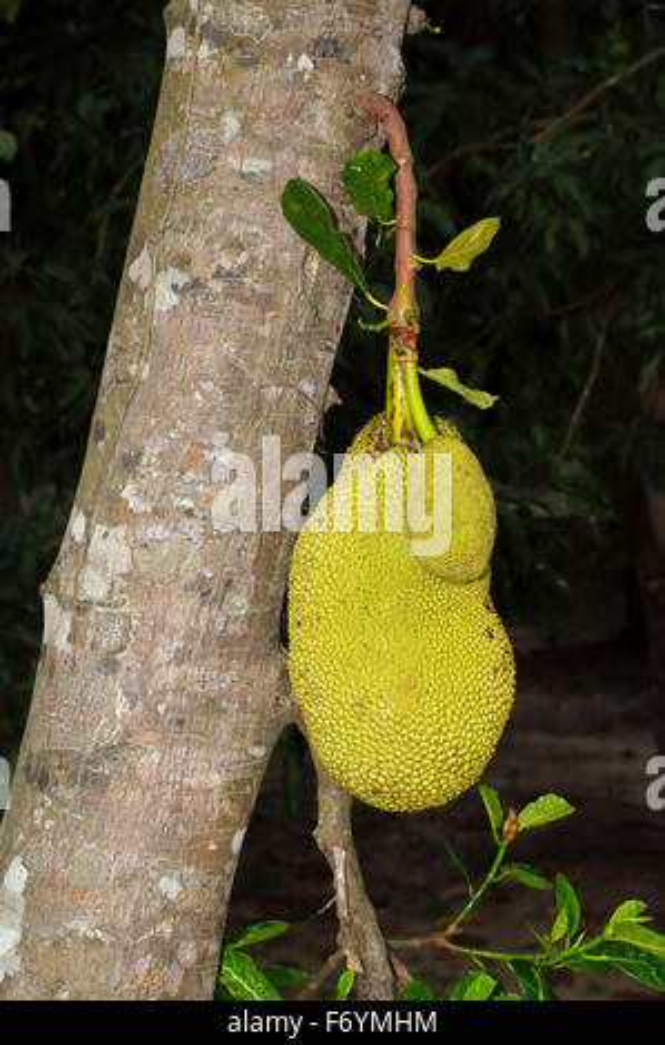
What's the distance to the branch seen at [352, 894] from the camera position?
The branch seen at [352, 894] has a depth from the camera of 203 centimetres.

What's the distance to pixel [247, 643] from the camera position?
Pixel [247, 643] has a depth from the camera of 192 centimetres.

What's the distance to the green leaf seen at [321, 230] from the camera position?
The green leaf seen at [321, 230] has a depth from the camera of 184 centimetres.

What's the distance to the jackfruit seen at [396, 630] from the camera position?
The jackfruit seen at [396, 630] has a depth from the camera of 195 centimetres.

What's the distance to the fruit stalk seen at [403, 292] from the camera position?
The fruit stalk seen at [403, 292] has a depth from the camera of 190 centimetres.

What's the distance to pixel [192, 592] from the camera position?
Pixel [192, 592] has a depth from the camera of 188 centimetres.

